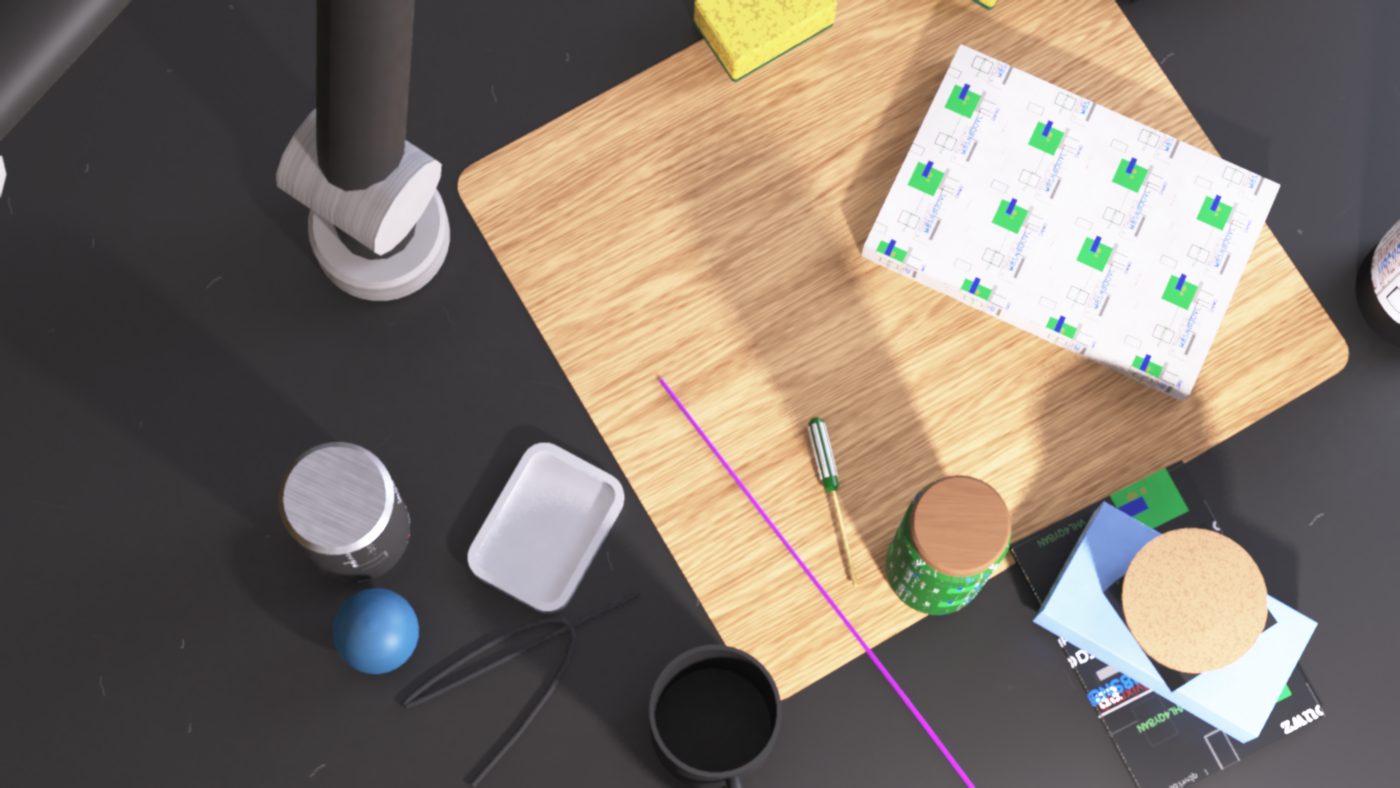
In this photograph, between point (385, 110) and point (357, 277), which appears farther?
point (357, 277)

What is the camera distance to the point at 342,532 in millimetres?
1506

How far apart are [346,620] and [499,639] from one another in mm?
108

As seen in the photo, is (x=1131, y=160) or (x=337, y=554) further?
(x=1131, y=160)

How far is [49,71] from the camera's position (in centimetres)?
110.1

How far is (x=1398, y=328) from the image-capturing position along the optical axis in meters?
1.632

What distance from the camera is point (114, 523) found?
5.305ft

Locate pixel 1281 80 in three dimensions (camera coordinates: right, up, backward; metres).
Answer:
(0.422, 0.227, -1.711)

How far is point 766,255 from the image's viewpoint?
1671mm

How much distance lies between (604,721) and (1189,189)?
0.554 metres

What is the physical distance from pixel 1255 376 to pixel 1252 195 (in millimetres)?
128

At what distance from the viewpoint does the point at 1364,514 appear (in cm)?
163.1

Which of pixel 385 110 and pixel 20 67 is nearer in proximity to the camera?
pixel 20 67

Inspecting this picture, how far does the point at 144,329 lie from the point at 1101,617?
0.689m

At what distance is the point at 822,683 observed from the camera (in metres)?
1.597

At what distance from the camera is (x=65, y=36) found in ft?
3.586

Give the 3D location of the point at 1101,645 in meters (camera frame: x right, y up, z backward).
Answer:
(0.265, -0.166, -1.554)
